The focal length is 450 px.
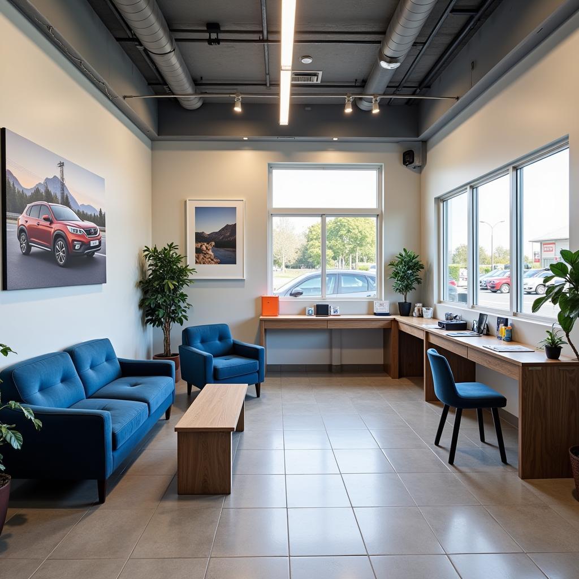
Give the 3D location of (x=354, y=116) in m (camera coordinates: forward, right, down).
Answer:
(6.66, 0.96, -2.57)

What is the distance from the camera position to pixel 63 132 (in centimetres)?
395

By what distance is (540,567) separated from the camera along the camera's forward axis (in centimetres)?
226

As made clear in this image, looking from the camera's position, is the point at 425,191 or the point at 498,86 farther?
the point at 425,191

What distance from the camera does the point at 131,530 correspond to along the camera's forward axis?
2.61 metres

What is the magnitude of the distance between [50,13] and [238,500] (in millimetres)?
3803

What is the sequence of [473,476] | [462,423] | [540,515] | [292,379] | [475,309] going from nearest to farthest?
[540,515]
[473,476]
[462,423]
[475,309]
[292,379]

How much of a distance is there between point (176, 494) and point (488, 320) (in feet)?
11.7

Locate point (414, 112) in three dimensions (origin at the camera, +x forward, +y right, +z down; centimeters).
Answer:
(670, 186, -264)

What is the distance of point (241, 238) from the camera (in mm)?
6801

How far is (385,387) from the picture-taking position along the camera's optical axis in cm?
605

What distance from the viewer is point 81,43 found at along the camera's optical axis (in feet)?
13.0

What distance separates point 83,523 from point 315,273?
16.4 feet

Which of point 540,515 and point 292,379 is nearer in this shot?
point 540,515

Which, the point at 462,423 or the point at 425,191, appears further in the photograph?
the point at 425,191

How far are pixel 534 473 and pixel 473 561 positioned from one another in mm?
1279

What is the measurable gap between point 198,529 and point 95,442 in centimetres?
86

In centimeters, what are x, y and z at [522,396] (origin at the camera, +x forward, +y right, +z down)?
(326, 169, 77)

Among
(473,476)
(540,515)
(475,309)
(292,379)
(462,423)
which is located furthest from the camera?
(292,379)

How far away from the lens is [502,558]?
2332 millimetres

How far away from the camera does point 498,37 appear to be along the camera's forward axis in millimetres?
4250

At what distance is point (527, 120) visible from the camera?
13.4 ft

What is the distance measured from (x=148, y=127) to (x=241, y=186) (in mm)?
1528
